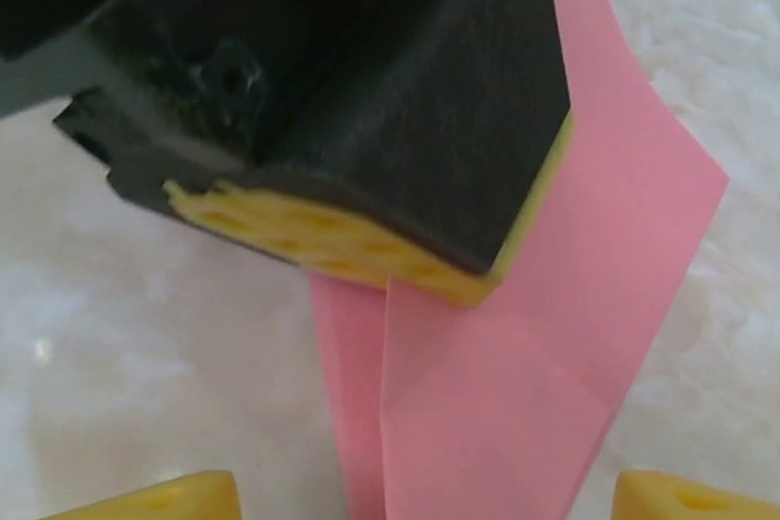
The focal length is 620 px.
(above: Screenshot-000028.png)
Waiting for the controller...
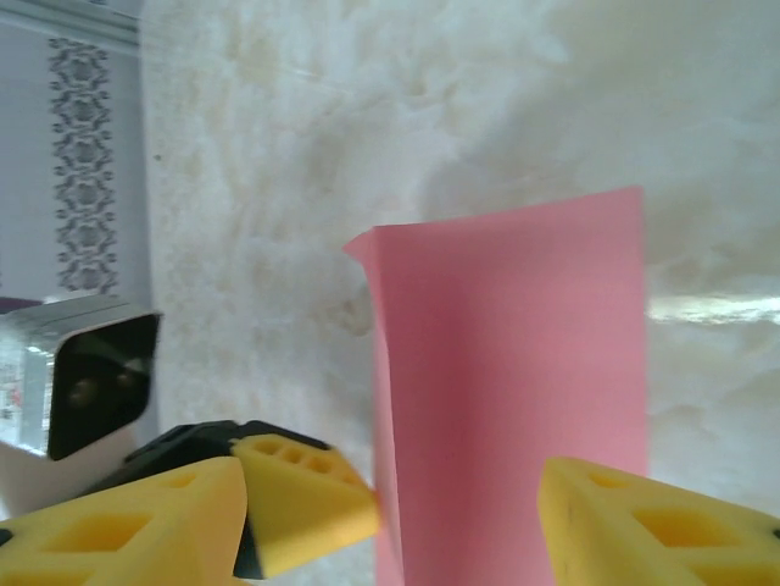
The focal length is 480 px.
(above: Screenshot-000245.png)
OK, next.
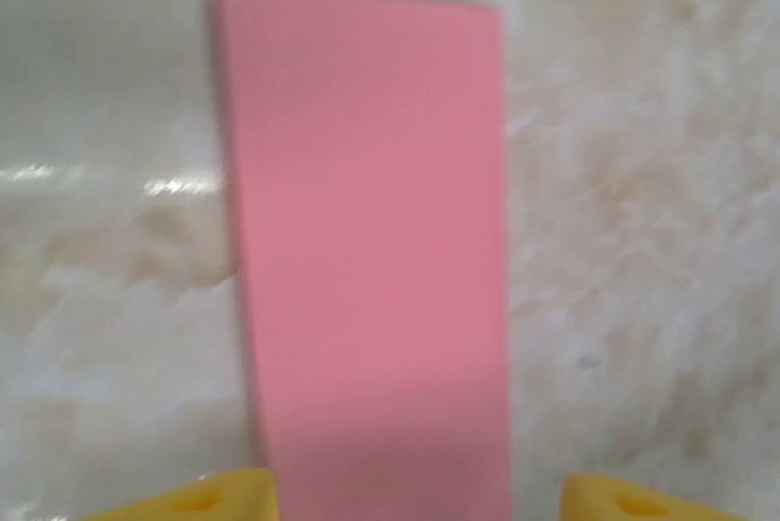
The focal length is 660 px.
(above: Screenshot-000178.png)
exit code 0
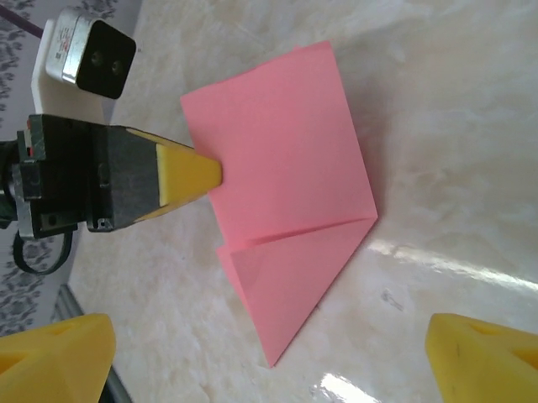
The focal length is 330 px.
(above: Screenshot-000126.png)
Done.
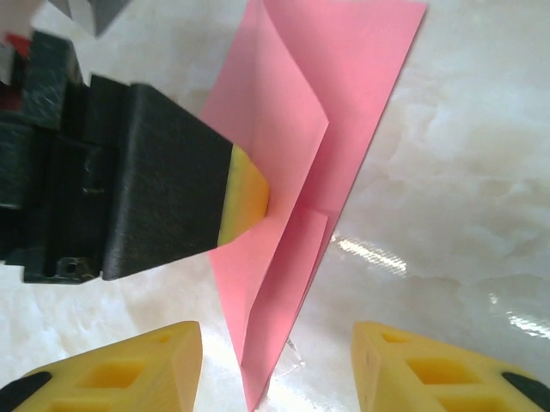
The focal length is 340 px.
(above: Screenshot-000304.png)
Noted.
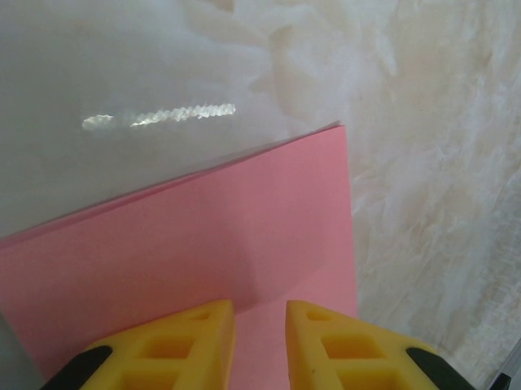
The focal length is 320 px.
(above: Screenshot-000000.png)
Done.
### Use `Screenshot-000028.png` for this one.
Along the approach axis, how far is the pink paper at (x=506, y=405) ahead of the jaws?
0.051 m.

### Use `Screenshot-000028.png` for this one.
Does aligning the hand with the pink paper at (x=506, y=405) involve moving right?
Yep.

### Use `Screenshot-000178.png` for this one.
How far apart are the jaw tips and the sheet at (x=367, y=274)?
0.103 m.

